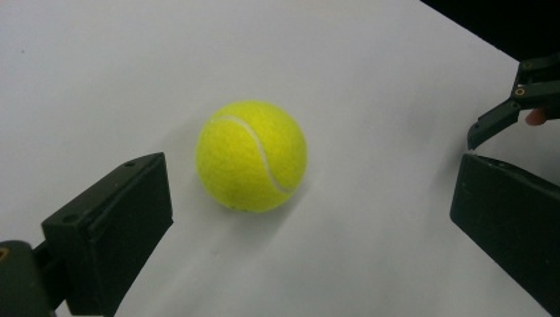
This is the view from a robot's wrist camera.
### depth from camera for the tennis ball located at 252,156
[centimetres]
14.4

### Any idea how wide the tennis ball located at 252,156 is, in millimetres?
61

